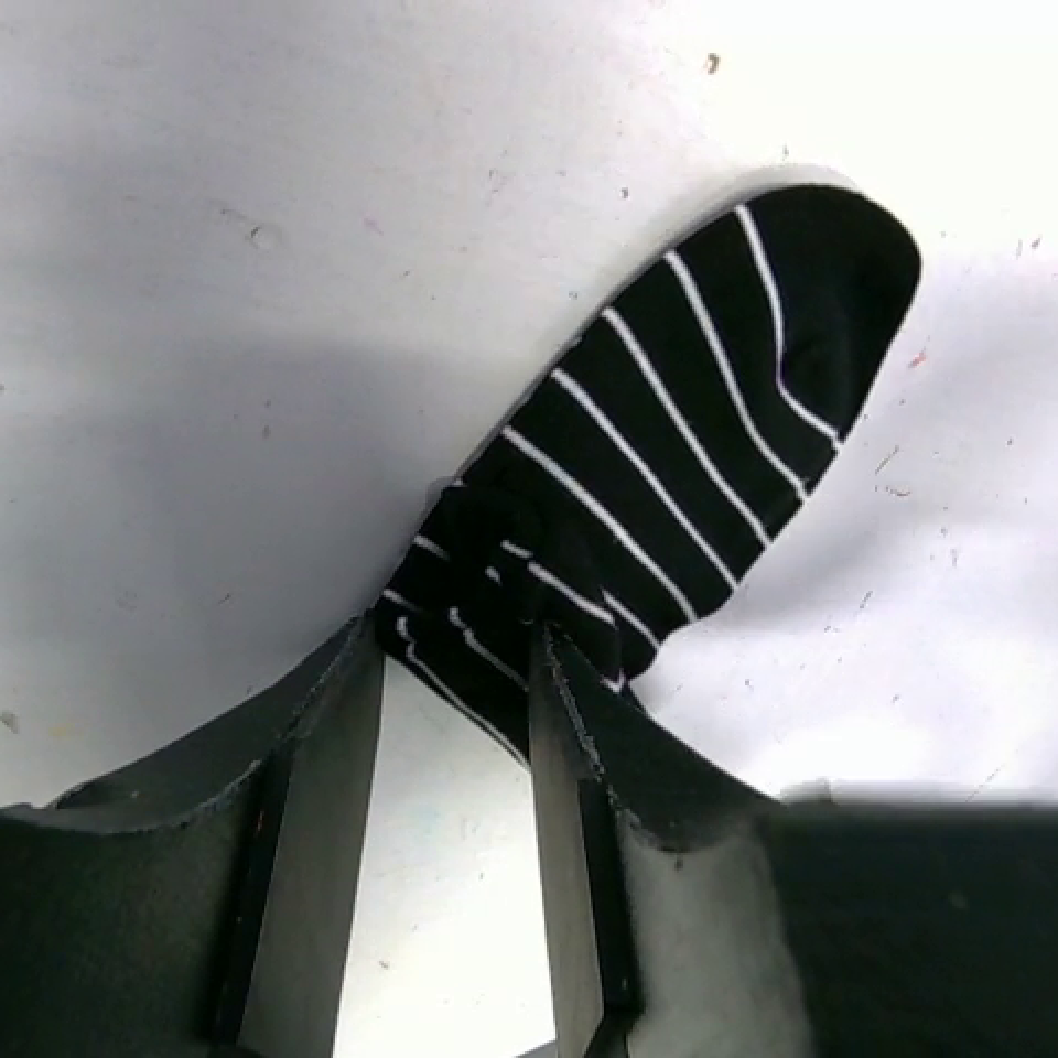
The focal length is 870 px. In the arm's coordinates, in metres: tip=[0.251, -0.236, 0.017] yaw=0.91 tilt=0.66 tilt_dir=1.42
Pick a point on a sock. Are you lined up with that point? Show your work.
Sock: pixel (644, 474)
Spot straight below the gripper: (439, 624)
Offset right in the picture ≈ 0.044 m
Offset up in the picture ≈ 0.019 m
Picture right, in the arm's axes = (cos(yaw), sin(yaw)) = (cos(0.91), sin(0.91)) = (0.614, 0.790)
Picture up, in the arm's axes = (-sin(yaw), cos(yaw)) = (-0.790, 0.614)
Move = offset right × picture right + offset up × picture up = 0.044 × (0.614, 0.790) + 0.019 × (-0.790, 0.614) = (0.012, 0.046) m
Goal = tip + move = (0.251, -0.236) + (0.012, 0.046) = (0.263, -0.190) m
Distance to move = √(0.012² + 0.046²) = 0.048 m
Lined up (within 0.02 m)? 0.048 ≥ 0.02, so no
